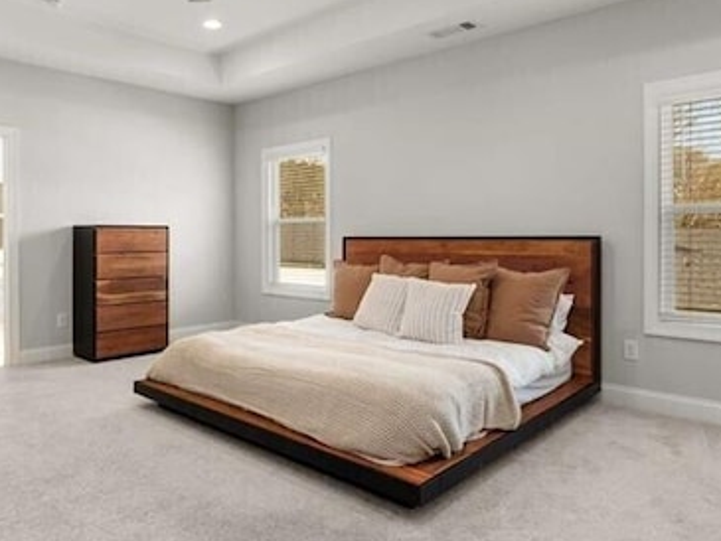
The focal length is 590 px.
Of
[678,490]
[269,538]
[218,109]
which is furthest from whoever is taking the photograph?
[218,109]

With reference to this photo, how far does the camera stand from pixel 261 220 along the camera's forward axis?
6.31 m

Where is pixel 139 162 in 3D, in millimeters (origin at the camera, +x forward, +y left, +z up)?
(5617, 2208, 1073)

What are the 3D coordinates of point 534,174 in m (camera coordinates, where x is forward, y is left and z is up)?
(4.42, -1.23, 0.70)

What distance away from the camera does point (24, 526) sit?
2238mm

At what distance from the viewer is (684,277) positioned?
12.9ft

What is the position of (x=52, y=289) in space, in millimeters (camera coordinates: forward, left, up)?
(5051, 2774, -167)

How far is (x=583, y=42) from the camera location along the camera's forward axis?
4.13 m

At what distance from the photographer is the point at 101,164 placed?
532 cm

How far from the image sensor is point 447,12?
3.97m

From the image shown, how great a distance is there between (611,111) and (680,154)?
0.50m

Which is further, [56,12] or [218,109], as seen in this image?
[218,109]

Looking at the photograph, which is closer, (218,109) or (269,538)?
(269,538)

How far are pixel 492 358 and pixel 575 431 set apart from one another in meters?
0.68

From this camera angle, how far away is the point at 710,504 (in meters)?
2.72

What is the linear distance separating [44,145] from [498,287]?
396cm

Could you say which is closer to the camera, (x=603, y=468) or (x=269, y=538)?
(x=269, y=538)

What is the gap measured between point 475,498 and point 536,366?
1096 mm

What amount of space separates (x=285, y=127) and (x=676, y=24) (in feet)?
11.4

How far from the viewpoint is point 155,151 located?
5.75 m

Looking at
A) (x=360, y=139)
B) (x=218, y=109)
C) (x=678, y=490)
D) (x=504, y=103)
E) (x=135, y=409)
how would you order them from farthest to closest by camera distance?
(x=218, y=109) → (x=360, y=139) → (x=504, y=103) → (x=135, y=409) → (x=678, y=490)

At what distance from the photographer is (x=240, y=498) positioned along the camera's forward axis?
2.57m

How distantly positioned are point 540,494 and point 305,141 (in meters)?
4.05
